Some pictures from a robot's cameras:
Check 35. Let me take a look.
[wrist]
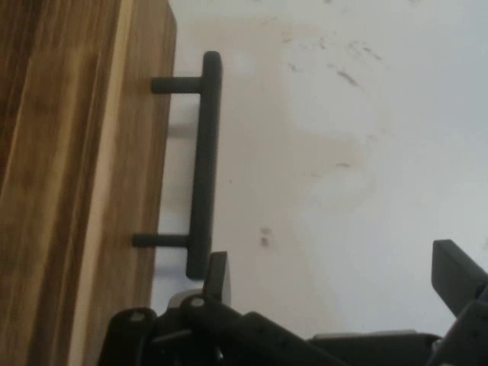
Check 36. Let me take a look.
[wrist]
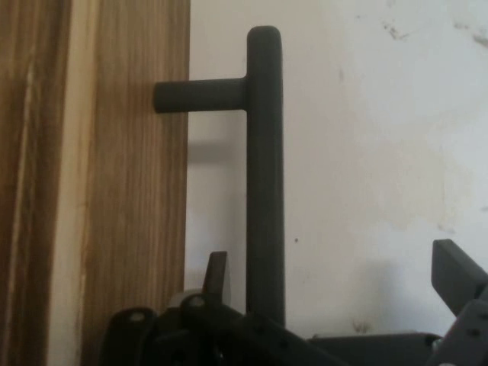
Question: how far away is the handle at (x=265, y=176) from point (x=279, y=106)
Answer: The distance is about 3.1 centimeters.

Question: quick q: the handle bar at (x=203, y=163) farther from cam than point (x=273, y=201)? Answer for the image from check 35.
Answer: no

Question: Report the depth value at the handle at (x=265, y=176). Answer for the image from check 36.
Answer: It's about 18.4 centimeters away.

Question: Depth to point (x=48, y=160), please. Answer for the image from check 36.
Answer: Somewhere near 13.1 centimeters.

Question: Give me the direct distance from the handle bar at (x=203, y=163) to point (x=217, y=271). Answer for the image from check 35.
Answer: Estimated: 19.4 centimeters.

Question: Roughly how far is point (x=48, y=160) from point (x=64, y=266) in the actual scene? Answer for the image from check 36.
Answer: Close to 3.0 centimeters.

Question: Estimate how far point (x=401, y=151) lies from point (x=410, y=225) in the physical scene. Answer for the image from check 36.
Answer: About 3.9 centimeters, straight-line.

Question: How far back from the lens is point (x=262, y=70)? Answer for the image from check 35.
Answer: I'd say 43.8 centimeters.

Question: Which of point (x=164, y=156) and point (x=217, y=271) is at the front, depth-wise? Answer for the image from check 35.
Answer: Point (x=217, y=271) sits closer.

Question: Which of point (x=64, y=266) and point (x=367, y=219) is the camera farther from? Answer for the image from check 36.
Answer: Probably point (x=367, y=219).

